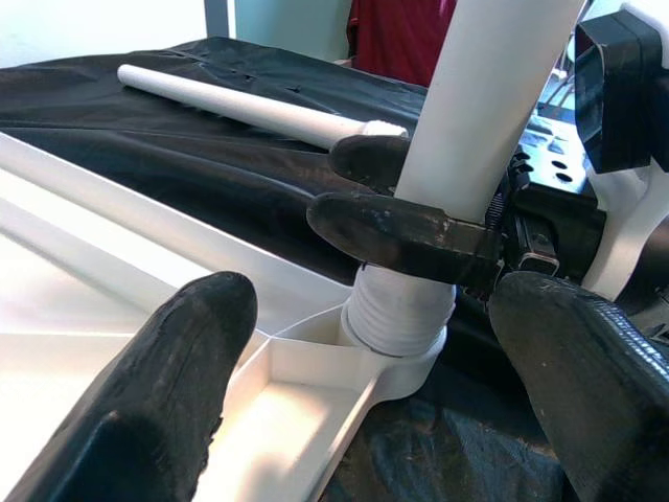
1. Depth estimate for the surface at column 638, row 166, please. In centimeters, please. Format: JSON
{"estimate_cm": 13.4}
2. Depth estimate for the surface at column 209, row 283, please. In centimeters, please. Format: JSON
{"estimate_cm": 8.7}
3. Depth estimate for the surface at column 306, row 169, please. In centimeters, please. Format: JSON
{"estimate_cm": 38.6}
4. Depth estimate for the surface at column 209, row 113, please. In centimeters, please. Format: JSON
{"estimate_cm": 48.0}
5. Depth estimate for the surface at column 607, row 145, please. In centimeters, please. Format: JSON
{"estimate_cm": 13.1}
